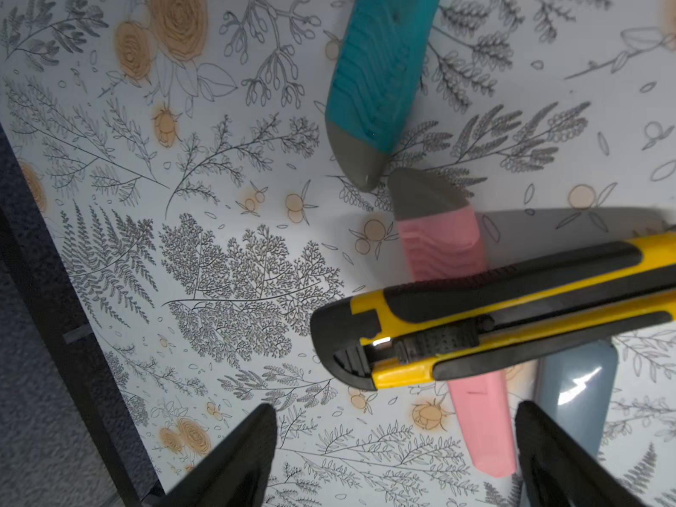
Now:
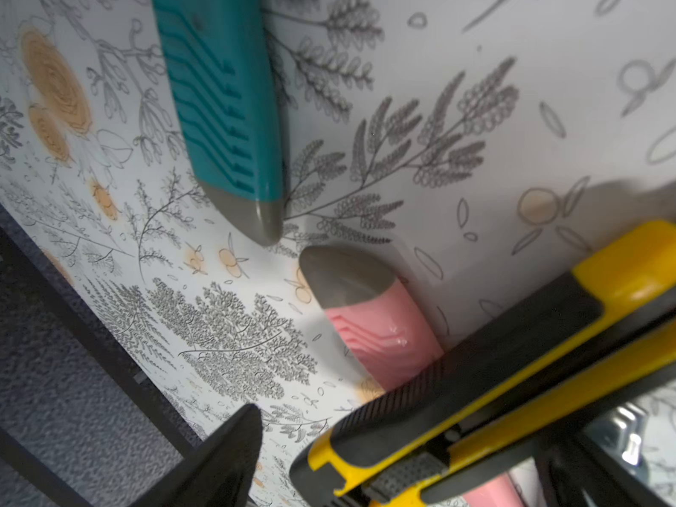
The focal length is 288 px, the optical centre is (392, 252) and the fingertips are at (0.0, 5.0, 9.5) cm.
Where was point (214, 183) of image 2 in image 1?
[344, 127]
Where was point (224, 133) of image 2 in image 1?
[376, 93]
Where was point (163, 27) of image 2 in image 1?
[361, 9]
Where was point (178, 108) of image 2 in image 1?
[341, 65]
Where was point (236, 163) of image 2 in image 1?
[375, 116]
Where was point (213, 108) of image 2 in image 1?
[375, 73]
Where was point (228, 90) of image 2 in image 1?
[396, 65]
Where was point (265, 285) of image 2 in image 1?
[325, 234]
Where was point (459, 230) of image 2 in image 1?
[523, 206]
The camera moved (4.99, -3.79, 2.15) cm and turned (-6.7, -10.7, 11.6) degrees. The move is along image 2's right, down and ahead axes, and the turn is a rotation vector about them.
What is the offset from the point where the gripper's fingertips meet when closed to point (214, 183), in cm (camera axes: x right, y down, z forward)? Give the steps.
Same point in image 1: (344, 127)
Lens distortion: small
Without the rotation = (344, 127) rotated by (6.7, 10.7, -11.6) degrees = (368, 96)
Shift in x = 368 - 214 = 154 px
Pixels from centre = 368 - 392 = -24 px
Depth = (focal length × move right - pixels from centre × move ahead) / shift = (288 × 4.99 - (-24) × 2.15) / 154 = (1437.12 - (-51.6)) / 154 = 1488.72 / 154 = 9.7 cm
Right of the camera = (x - centre x) × depth / focal length = (214 - 392) × 9.7 / 288 = -6.0 cm
Down from the camera = (y - centre y) × depth / focal length = (183 - 252) × 9.7 / 288 = -2.3 cm
From the fingertips = (right, down, depth) - fingertips = (-6.0, -2.3, 9.7) - (0.0, 5.0, 9.5) = (-6.0, -7.3, 0.2) cm
Between the fingers? no
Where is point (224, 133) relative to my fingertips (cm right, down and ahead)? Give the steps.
Same point in image 1: (376, 93)
Lens distortion: small
Without the rotation = (376, 93) rotated by (6.7, 10.7, -11.6) degrees = (393, 48)
Shift in x = 393 - 224 = 169 px
Pixels from centre = 393 - 392 = 1 px
Depth = (focal length × move right - pixels from centre × move ahead) / shift = (288 × 4.99 - 1 × 2.15) / 169 = (1437.12 - 2.15) / 169 = 1434.97 / 169 = 8.5 cm
Right of the camera ≈ -5.0 cm
Down from the camera ≈ -3.3 cm
From the fingertips = (right, down, depth) - fingertips = (-5.0, -3.3, 8.5) - (0.0, 5.0, 9.5) = (-5.0, -8.3, -1.0) cm
Between the fingers? no
